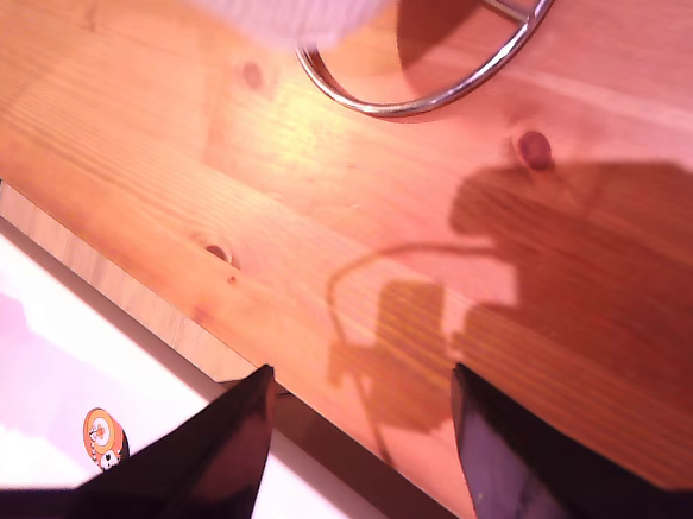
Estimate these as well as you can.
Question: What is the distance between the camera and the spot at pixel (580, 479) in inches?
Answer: 3.1 inches

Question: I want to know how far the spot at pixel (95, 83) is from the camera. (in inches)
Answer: 14.5 inches

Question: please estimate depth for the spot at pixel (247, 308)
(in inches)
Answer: 11.4 inches

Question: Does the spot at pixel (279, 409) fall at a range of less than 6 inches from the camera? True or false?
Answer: False

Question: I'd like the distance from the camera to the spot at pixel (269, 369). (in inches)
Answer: 4.9 inches

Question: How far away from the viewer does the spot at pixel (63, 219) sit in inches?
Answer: 15.3 inches

